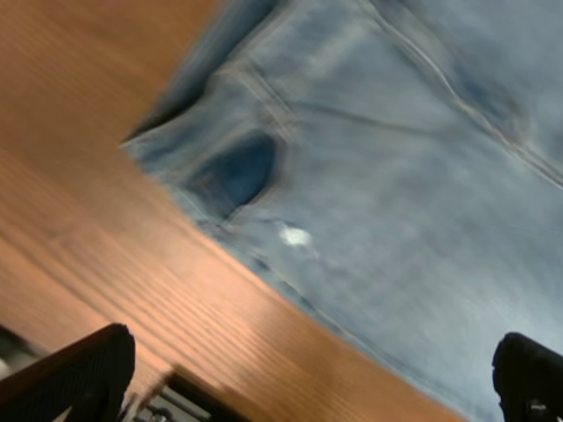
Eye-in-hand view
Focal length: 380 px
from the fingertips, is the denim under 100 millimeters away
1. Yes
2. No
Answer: 2
